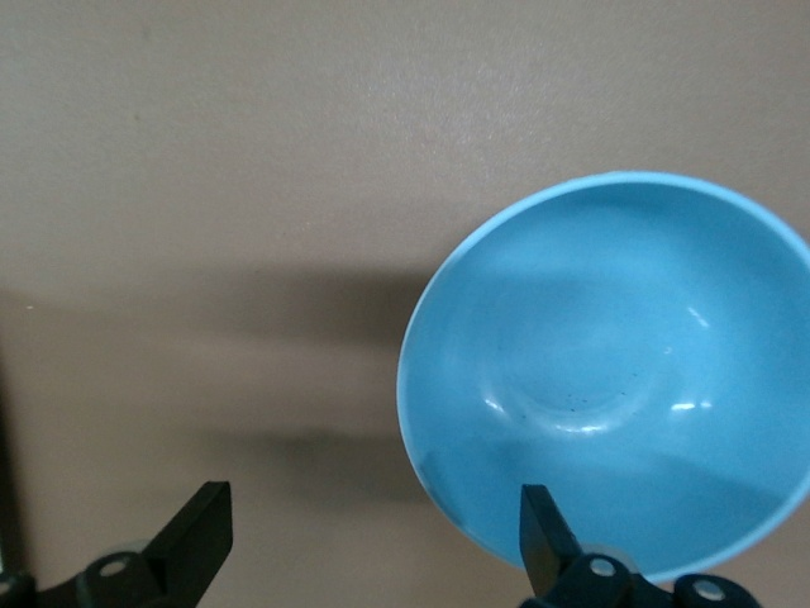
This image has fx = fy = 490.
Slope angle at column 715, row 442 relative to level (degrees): 53 degrees
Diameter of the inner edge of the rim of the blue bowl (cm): 12.9 cm
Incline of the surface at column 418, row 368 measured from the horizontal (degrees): 59 degrees
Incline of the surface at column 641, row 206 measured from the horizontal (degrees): 71 degrees
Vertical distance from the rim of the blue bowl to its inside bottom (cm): 4.5 cm
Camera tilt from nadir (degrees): 13 degrees
